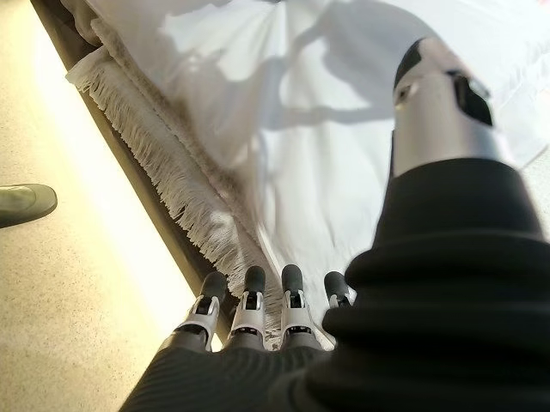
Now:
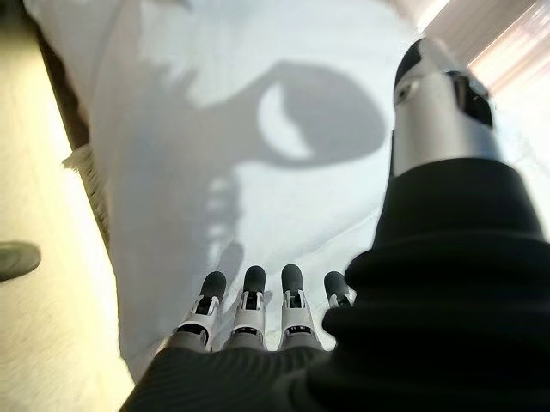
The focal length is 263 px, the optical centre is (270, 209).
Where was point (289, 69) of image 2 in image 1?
out of view
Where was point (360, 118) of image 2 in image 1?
out of view
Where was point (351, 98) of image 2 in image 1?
out of view
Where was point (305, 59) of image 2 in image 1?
out of view
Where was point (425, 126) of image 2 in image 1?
on the gripper
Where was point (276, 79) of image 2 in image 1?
out of view
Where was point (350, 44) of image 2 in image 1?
out of view
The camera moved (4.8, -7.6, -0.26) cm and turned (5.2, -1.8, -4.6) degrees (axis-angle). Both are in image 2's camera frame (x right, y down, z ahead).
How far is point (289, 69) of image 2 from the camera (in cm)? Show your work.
Same point in image 1: out of view, so can't triangulate
Depth by eye ≈ 27.4 cm
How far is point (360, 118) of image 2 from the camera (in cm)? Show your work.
Same point in image 1: out of view, so can't triangulate
Depth by eye ≈ 26.9 cm
